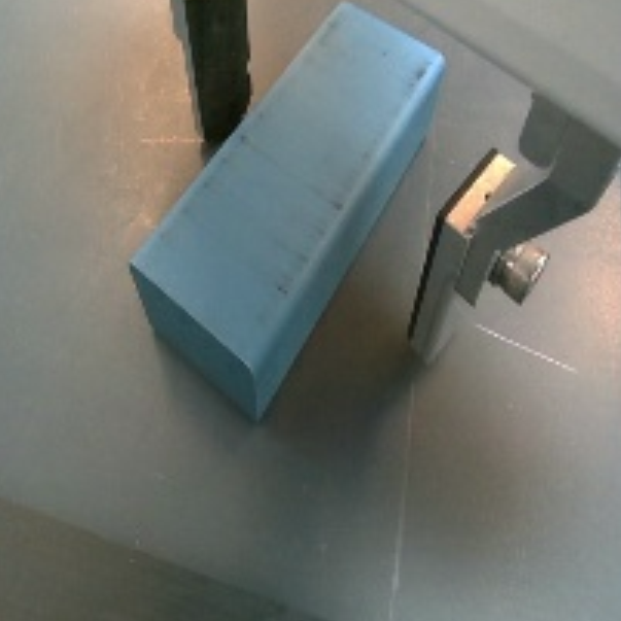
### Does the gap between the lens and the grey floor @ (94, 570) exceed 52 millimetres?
Yes

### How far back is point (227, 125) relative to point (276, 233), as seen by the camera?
50 millimetres

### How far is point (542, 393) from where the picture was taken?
136 millimetres

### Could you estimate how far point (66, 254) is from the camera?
147 millimetres

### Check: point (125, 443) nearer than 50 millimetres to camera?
No

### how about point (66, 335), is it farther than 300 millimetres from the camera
No

